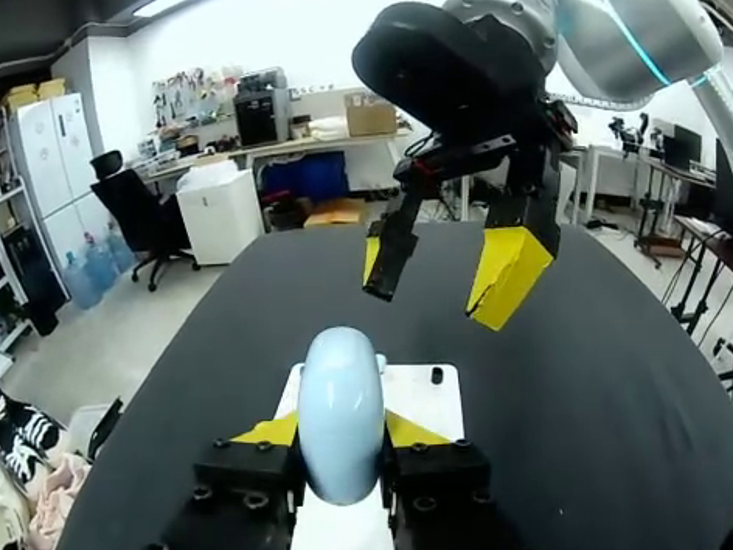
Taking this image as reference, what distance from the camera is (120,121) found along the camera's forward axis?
249.6cm

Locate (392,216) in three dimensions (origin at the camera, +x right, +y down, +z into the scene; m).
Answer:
(0.017, -0.038, 0.209)

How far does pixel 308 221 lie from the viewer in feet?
7.917

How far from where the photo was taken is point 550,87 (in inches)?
87.44

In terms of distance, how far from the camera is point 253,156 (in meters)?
2.445

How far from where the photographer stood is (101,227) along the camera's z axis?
8.047 feet

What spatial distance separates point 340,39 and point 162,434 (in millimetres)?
3081

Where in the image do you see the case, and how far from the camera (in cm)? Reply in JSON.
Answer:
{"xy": [340, 420], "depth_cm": 7.6}

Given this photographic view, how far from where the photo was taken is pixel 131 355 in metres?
1.482

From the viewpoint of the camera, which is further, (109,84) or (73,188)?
(109,84)

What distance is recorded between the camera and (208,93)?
263.0 centimetres

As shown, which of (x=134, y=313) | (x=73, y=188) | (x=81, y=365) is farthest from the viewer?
(x=73, y=188)

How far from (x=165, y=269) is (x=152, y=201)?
0.743m

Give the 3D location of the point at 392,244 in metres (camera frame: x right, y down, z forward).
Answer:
(0.016, -0.019, 0.207)

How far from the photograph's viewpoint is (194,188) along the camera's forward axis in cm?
191.3

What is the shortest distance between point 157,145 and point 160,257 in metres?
1.482

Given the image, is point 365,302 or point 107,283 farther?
point 107,283

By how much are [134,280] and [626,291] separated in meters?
2.995
